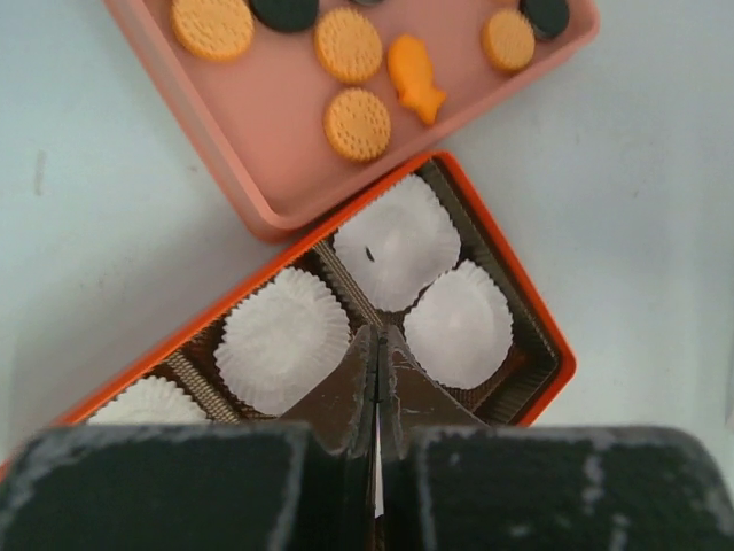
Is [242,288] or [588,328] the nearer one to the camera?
[242,288]

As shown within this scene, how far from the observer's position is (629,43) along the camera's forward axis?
48.1cm

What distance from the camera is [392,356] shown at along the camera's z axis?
0.381 ft

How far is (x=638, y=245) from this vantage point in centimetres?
47.7

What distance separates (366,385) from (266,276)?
0.203 metres

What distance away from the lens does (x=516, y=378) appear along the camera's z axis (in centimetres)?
38.6

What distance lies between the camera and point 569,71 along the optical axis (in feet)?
1.472

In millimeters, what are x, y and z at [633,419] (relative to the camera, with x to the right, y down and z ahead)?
(259, 140, 466)

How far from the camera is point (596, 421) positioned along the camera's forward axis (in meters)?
0.448

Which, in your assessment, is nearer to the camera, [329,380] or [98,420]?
[329,380]

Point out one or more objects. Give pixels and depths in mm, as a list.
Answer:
- pink tray (263, 105): 322 mm

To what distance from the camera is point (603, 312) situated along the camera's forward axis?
45.6 cm

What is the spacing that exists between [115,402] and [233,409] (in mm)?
64

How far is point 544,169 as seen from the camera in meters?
0.434

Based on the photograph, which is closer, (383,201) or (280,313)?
(280,313)

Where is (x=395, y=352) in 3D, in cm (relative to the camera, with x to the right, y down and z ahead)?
(0.7, 1.9, 11.8)

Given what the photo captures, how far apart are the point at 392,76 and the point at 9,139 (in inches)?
9.45

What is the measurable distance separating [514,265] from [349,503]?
318mm
